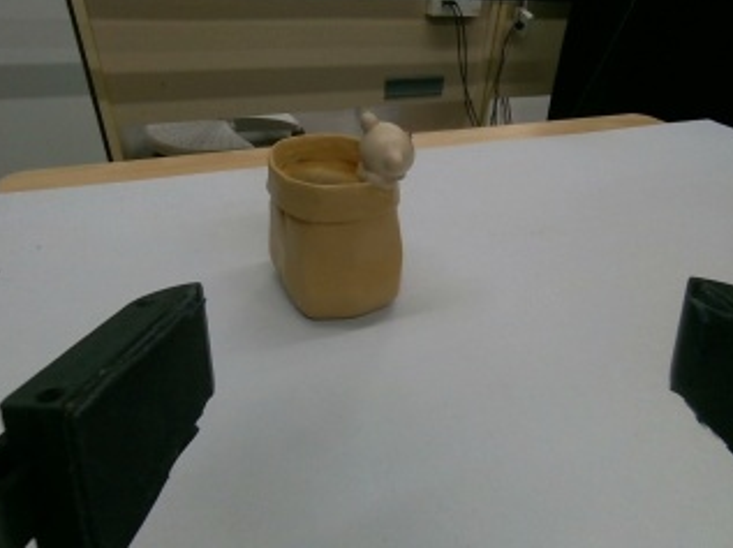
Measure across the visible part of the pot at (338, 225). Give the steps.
Real size ≈ 10.7 cm
Edge pixels: (335, 135), (335, 317)
Size in pixels = 317 − 135 = 182 px
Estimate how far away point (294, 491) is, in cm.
19.3
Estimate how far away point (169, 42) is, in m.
1.239
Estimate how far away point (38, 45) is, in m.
1.101
